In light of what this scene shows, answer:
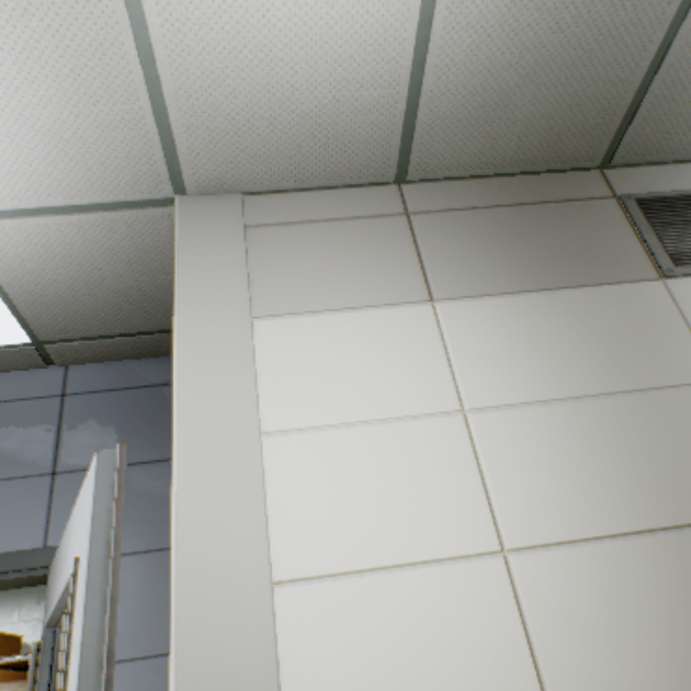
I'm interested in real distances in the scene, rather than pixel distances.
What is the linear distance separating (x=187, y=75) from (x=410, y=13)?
2.75ft

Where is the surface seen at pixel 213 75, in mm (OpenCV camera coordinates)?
(-492, -1003, 2191)

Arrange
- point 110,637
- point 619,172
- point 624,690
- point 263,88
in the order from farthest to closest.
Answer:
point 619,172 → point 263,88 → point 624,690 → point 110,637

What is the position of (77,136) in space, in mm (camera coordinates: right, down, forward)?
(-1057, -823, 2318)

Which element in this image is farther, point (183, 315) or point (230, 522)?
point (183, 315)

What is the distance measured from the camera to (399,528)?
193 cm

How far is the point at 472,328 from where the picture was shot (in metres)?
2.37

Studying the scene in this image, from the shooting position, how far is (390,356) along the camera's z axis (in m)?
2.28

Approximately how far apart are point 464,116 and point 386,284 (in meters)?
0.79

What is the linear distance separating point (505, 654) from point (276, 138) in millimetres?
2043

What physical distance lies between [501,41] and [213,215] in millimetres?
1352

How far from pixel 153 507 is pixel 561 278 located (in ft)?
7.69

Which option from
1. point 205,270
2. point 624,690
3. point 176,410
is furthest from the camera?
point 205,270

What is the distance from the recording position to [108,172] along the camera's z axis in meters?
2.48

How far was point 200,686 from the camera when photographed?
5.37 ft

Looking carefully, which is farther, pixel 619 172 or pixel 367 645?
pixel 619 172

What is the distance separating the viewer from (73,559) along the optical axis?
2014 mm

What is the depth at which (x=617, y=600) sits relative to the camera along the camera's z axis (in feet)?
6.04

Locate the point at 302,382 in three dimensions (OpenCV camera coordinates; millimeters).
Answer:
(-160, 136, 2202)

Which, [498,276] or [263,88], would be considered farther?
[498,276]

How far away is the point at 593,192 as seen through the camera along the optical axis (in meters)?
2.83

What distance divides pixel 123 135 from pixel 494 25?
4.85 feet

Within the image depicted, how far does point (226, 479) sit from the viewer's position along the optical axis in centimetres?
195
